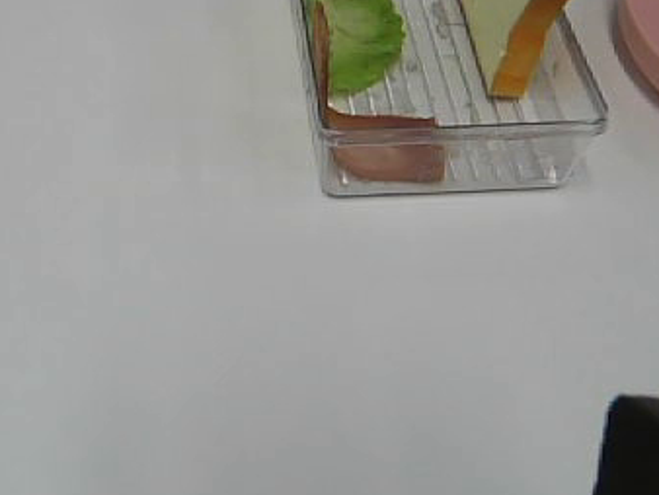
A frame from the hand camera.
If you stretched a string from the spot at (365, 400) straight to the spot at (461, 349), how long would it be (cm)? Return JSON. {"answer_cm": 5.1}
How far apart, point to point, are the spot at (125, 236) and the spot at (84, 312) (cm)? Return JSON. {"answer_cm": 4.7}
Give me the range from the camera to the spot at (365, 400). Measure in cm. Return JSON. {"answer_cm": 41.2}
